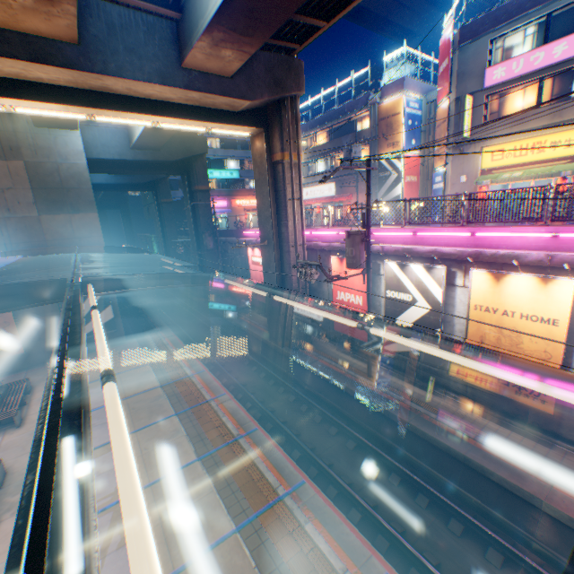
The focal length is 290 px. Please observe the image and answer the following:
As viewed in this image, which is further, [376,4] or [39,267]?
[376,4]

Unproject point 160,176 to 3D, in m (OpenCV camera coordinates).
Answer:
(-15.90, -13.88, 35.97)

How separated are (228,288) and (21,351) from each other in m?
16.9

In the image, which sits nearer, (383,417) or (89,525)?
(89,525)

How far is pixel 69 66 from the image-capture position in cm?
926

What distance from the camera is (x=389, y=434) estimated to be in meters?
11.7

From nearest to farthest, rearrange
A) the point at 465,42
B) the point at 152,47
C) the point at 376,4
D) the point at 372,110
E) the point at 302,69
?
the point at 152,47 < the point at 302,69 < the point at 465,42 < the point at 372,110 < the point at 376,4

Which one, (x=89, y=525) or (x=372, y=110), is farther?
(x=372, y=110)

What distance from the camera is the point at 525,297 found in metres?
8.98

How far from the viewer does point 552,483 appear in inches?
324

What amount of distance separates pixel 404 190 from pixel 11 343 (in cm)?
3147

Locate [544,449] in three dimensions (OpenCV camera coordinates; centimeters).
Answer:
(839, 530, 934)

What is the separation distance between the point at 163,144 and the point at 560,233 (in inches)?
940

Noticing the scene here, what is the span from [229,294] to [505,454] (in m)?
25.5

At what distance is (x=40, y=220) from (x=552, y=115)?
98.1 feet

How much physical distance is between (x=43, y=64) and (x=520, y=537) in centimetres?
1995

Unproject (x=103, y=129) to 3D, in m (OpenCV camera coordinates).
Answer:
(-13.48, -11.57, 21.09)

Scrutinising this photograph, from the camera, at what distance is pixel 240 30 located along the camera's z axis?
9266mm

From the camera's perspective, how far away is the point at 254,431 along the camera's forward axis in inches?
436

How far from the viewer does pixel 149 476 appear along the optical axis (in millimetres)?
9398

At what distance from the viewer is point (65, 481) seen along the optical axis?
3.71ft

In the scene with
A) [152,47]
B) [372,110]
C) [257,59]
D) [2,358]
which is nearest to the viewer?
[152,47]

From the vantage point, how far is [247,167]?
4859 centimetres
